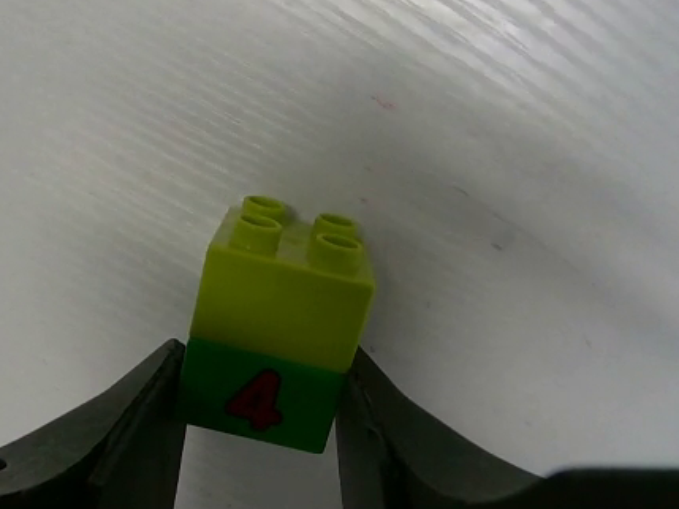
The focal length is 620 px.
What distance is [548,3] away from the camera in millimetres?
129

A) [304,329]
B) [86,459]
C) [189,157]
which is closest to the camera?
[86,459]

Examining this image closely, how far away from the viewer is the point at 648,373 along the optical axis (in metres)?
0.150

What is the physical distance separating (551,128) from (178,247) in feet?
0.289

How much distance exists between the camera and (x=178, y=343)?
5.49 inches

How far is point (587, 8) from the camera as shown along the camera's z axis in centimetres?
12.9

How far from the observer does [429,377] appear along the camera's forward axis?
0.154 m

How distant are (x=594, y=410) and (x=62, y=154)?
0.466 ft

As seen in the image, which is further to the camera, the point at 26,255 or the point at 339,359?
the point at 26,255

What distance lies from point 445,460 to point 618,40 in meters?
0.096

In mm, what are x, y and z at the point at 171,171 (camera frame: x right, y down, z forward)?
(-39, -19, 143)

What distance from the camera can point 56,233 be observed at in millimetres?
150

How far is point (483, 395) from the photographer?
0.154m

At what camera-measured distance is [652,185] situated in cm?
13.8

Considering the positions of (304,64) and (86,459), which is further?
(304,64)

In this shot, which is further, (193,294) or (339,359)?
(193,294)

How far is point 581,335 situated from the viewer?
14.8 centimetres

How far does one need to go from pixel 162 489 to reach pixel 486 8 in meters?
0.113

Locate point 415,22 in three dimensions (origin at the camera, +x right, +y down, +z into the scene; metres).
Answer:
(0.015, -0.048, 0.132)

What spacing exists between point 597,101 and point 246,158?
76mm

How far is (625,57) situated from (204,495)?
14.8cm

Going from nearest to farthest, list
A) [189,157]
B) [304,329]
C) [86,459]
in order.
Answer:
[86,459]
[304,329]
[189,157]

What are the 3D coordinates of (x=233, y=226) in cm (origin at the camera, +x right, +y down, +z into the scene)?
(-2.2, -0.6, 12.5)
